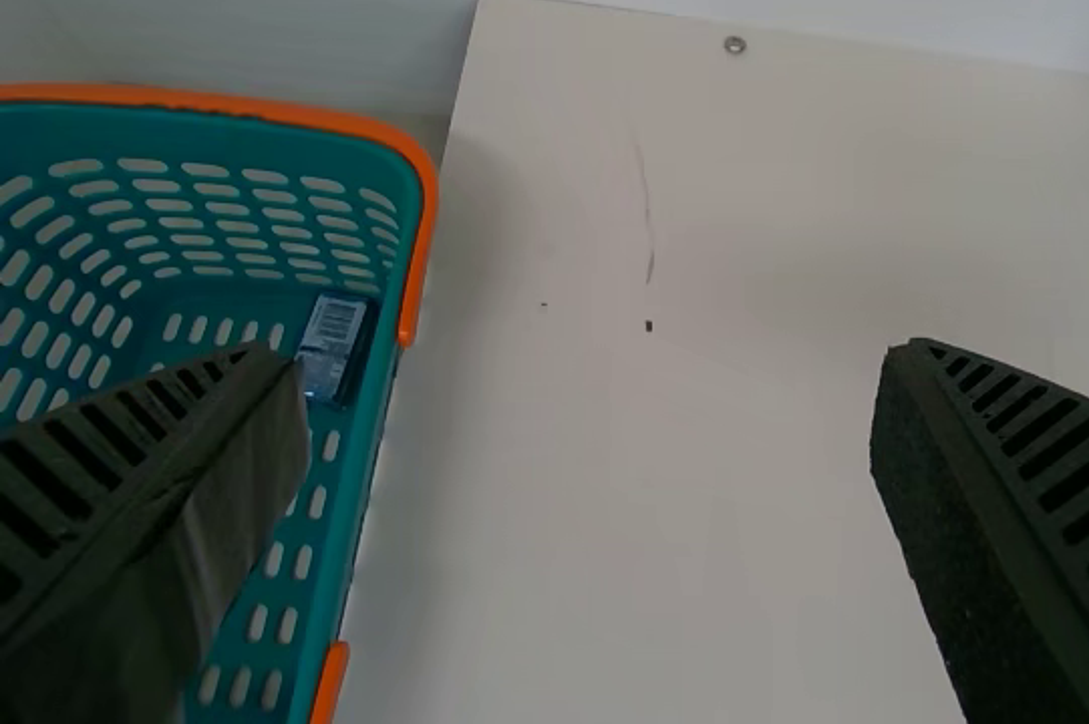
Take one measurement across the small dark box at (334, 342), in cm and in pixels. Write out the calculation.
Real span ≈ 7.6 cm
Edges: (317, 400), (349, 294)
Span in pixels = √((349 − 317)² + (400 − 294)²) = 111 px
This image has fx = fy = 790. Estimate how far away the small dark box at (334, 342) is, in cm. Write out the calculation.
Distance = focal length × real span ÷ span in pixels = 790 × 7.6 ÷ 111 = 54.1 cm
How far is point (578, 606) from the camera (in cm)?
36.3
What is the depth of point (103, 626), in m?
0.069
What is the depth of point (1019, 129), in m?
0.512
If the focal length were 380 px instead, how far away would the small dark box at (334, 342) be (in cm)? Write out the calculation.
Distance = focal length × real span ÷ span in pixels = 380 × 7.6 ÷ 111 = 26.0 cm
